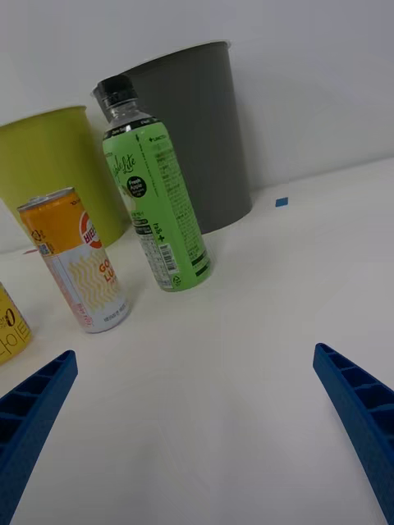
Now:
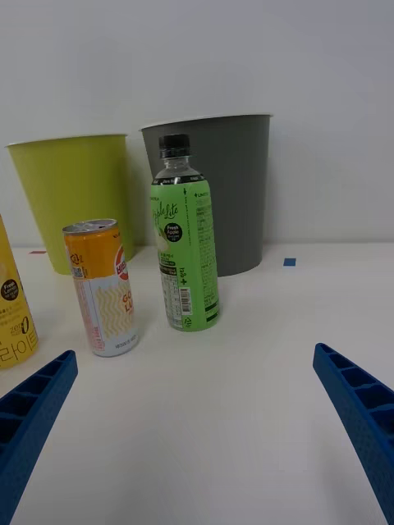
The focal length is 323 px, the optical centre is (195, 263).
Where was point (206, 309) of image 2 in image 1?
[193, 263]
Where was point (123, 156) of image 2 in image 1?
[86, 129]
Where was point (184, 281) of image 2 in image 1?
[161, 238]
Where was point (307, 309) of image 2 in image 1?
[302, 242]
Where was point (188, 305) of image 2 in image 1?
[172, 262]
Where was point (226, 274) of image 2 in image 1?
[216, 228]
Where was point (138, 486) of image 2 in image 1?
[134, 452]
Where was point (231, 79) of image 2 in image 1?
[179, 18]
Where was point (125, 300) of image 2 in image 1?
[102, 270]
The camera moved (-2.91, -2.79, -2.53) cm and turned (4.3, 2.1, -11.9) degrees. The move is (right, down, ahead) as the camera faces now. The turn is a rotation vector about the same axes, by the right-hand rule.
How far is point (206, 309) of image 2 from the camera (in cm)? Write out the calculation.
In image 1: (193, 263)
Lens distortion: small
Without the rotation = (193, 263) rotated by (-4.3, -2.1, 11.9) degrees = (179, 285)
Disparity in x = 179 - 206 = -27 px
Pixels from centre = 179 - 195 = -16 px
Depth = (focal length · move right - pixels from centre · move ahead) / disparity = (323 · (-2.91) - (-16) · (-2.53)) / (-27) = (-939.93 - 40.48) / (-27) = -980.41 / (-27) = 36.3 cm
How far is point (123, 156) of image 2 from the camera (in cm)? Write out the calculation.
In image 1: (86, 129)
Lens distortion: small
Without the rotation = (86, 129) rotated by (-4.3, -2.1, 11.9) degrees = (103, 135)
Disparity in y = 135 - 156 = -21 px
Pixels from centre = 135 - 263 = -128 px
Depth = (focal length · move down - pixels from centre · move ahead) / disparity = (323 · (-2.79) - (-128) · (-2.53)) / (-21) = (-901.17 - 323.84) / (-21) = -1225.01 / (-21) = 58.3 cm
